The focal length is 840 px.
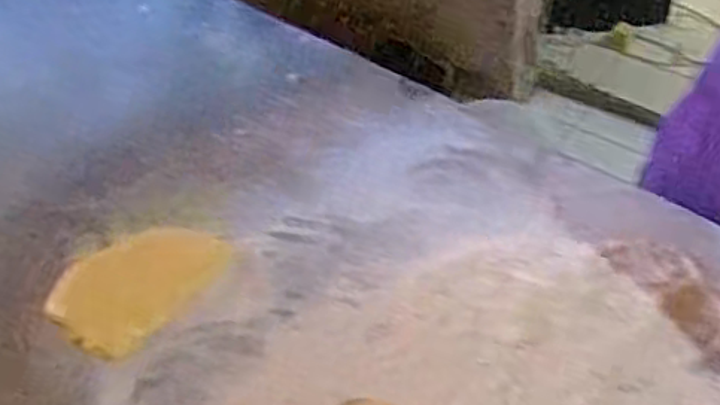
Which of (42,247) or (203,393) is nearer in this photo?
(203,393)

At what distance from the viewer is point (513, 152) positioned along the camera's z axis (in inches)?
31.24

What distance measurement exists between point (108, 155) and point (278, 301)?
0.26 m

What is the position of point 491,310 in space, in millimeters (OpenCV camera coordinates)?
(106, 87, 668)

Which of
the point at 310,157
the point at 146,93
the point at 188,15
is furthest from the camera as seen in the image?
the point at 188,15

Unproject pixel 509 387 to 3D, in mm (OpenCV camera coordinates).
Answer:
(112, 139, 616)

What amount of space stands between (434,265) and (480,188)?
0.10m

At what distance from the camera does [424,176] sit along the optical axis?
2.567ft

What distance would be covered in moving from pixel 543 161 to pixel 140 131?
1.301 ft

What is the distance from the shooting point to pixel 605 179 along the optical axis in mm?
755

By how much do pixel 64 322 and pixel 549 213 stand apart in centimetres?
41.4

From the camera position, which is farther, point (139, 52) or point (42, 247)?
point (139, 52)

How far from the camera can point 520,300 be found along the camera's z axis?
0.67 m

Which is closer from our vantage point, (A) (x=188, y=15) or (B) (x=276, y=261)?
(B) (x=276, y=261)

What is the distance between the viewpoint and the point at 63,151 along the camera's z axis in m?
0.83

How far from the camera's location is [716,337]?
635 millimetres

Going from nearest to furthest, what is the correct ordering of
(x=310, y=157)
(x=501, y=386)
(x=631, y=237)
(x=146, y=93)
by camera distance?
(x=501, y=386)
(x=631, y=237)
(x=310, y=157)
(x=146, y=93)

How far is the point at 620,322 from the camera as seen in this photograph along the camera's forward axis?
64.9 cm

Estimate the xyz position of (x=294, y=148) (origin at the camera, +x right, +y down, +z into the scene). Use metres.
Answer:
(-0.063, -0.052, 0.828)

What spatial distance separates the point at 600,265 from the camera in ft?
2.26

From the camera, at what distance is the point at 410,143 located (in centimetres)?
81.4

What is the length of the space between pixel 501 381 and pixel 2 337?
0.39m

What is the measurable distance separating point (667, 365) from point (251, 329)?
327mm
